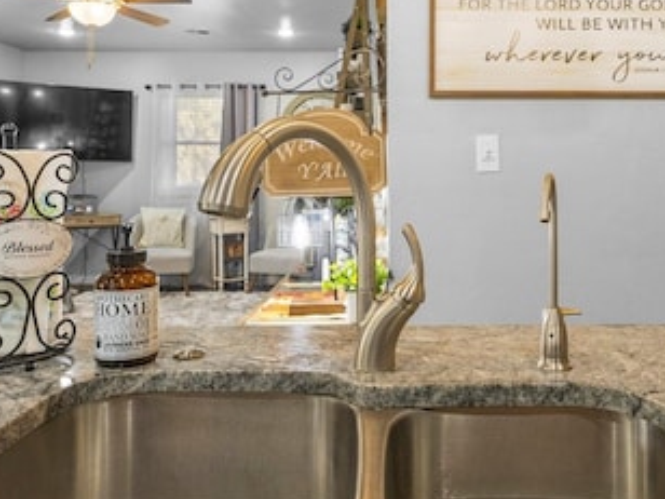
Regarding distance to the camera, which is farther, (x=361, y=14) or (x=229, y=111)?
(x=229, y=111)

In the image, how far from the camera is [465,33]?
2070mm

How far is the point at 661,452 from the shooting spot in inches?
32.1

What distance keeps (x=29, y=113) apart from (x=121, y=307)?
645 cm

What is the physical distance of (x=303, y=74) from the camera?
278 inches

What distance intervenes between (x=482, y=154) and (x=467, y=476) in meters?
1.37

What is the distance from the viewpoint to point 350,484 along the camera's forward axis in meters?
0.92

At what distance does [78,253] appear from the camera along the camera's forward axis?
731 centimetres

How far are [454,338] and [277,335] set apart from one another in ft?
0.92

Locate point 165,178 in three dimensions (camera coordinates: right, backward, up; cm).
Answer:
(-165, -724, 73)

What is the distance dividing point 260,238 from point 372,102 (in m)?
4.95

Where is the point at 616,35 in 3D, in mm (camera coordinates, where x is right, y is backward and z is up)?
(844, -2031, 635)

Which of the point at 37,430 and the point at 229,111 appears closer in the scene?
the point at 37,430

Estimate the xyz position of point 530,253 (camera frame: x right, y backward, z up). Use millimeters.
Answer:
(605, -2156, -11)

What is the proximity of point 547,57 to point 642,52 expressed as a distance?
0.28 metres

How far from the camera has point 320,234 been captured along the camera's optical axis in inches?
263

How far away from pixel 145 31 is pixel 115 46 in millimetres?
876

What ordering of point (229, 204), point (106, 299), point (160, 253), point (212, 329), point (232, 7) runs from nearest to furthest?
point (229, 204) < point (106, 299) < point (212, 329) < point (232, 7) < point (160, 253)

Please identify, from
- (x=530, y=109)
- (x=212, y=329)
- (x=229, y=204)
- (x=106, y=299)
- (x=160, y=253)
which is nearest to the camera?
(x=229, y=204)

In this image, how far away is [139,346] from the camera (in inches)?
38.1

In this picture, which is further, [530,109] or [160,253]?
[160,253]

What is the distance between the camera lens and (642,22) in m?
2.02

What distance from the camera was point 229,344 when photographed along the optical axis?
1105mm
